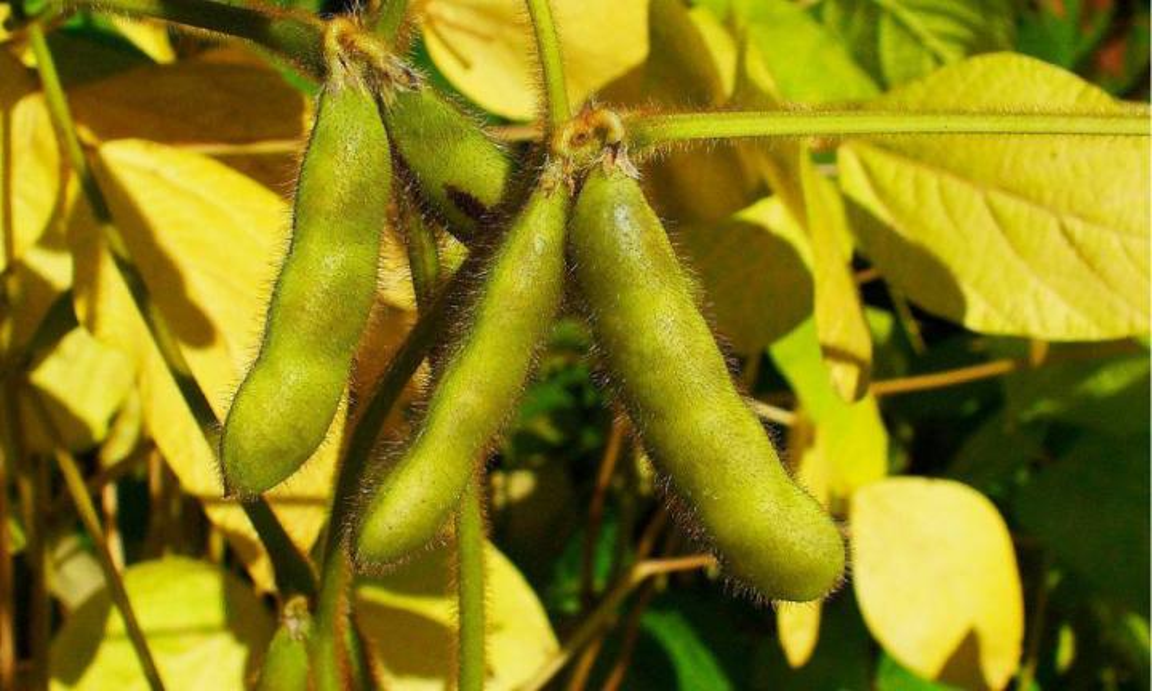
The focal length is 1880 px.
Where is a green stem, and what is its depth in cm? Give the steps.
Position in the image: (149, 311)
Edges: (29, 27), (293, 589)
Size in the image = √((293 - 29)² + (589 - 27)²) = 621 px
Physical size ≈ 8.0 cm
Depth = focal length · physical size / size in the image = 1880 · 8.0 / 621 = 24.2 cm
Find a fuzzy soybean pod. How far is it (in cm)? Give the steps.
Position in the image: (692, 399)
Edges: (583, 187), (804, 600)
Size in the image = √((804 - 583)² + (600 - 187)²) = 468 px
Physical size ≈ 4.8 cm
Depth = focal length · physical size / size in the image = 1880 · 4.8 / 468 = 19.3 cm
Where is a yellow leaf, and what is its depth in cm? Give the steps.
Position in the image: (204, 307)
Edges: (146, 144), (268, 586)
Size in the image = √((268 - 146)² + (586 - 144)²) = 459 px
Physical size ≈ 6.3 cm
Depth = focal length · physical size / size in the image = 1880 · 6.3 / 459 = 25.8 cm
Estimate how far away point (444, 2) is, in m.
0.298
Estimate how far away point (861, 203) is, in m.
0.289
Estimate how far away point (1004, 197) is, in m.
0.282
